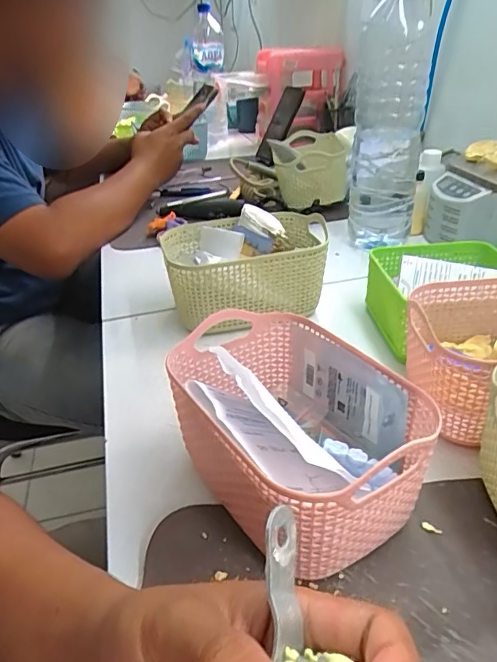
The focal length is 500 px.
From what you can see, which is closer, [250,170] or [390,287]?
[390,287]

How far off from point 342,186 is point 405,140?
0.194 meters

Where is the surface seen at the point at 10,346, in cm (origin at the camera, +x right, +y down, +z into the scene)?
(-39.9, 2.7, 84.1)

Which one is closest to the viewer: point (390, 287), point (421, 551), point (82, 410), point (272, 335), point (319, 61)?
point (421, 551)

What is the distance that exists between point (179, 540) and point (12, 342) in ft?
2.139

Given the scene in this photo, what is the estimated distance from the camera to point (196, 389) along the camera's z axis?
0.299 metres

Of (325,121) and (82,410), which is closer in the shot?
(82,410)

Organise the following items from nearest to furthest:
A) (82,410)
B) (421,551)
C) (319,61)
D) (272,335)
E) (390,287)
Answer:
(421,551), (272,335), (390,287), (82,410), (319,61)

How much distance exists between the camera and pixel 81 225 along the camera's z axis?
70.1cm

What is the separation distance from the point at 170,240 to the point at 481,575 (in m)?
0.419

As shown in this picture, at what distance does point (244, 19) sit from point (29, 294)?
59.37 inches

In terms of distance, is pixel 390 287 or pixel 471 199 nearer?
pixel 390 287

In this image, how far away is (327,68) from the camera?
1123 millimetres

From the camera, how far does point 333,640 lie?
179 millimetres

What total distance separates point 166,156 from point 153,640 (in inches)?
32.28

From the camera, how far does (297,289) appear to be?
0.508 meters

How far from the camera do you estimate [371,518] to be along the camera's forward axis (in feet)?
0.856

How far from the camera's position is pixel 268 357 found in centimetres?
40.1

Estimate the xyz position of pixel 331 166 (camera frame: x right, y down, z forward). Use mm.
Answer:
(131, -260, 790)

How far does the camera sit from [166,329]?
541mm

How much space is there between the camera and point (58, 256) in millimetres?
686

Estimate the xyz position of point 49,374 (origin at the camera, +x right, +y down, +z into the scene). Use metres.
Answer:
(-0.308, 0.067, 0.776)

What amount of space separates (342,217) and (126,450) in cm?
53.8
